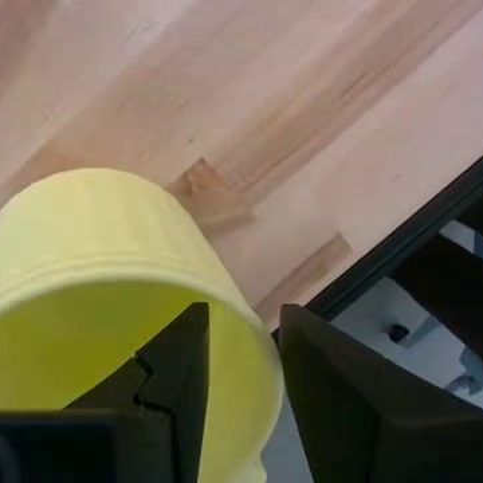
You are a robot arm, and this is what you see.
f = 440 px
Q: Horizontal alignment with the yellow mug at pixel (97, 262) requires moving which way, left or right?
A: The yellow mug at pixel (97, 262)? left.
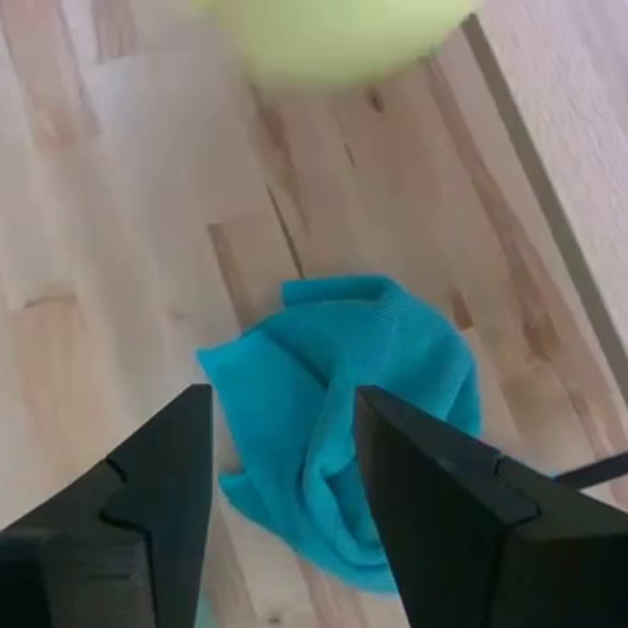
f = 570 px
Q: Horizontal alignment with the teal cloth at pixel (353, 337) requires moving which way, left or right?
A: The teal cloth at pixel (353, 337)? right.
